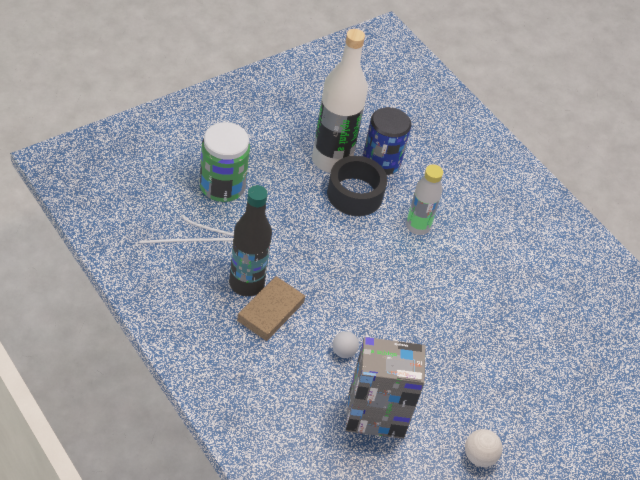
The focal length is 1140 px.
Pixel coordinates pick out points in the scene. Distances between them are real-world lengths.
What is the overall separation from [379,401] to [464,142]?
0.679 metres

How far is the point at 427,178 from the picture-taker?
6.306 feet

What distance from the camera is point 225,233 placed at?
1.966 meters

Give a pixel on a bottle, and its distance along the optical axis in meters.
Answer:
(425, 201), 1.951 meters

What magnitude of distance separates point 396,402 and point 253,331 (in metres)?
0.292

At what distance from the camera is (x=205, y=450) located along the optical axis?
1724mm

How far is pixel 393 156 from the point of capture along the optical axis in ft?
6.748

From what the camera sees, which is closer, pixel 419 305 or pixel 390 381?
pixel 390 381

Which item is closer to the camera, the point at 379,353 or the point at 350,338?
the point at 379,353

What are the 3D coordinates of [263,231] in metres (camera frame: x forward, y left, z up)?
(1.780, 0.088, 0.013)

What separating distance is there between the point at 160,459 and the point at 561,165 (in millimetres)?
1527

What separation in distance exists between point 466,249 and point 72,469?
94.3 cm

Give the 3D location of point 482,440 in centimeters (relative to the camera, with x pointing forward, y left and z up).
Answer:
(171.5, -24.4, -30.1)

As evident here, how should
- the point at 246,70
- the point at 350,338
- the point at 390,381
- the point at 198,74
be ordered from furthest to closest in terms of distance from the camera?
the point at 198,74 → the point at 246,70 → the point at 350,338 → the point at 390,381

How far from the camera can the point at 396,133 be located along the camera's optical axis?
2.016 m

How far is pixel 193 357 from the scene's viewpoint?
71.19 inches

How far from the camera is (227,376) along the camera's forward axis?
179.4cm

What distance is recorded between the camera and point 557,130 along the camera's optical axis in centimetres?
352.6
